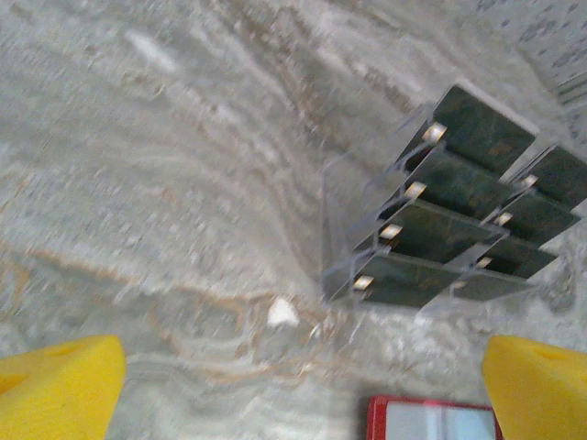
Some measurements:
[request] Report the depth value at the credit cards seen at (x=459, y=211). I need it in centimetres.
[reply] 24
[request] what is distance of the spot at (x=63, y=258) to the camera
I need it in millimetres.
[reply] 168
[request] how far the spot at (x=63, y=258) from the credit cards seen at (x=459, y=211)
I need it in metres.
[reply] 0.23
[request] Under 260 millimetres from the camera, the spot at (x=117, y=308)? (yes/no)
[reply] Yes
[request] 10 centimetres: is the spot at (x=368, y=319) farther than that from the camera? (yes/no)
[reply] Yes
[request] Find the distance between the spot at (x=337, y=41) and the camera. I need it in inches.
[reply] 13
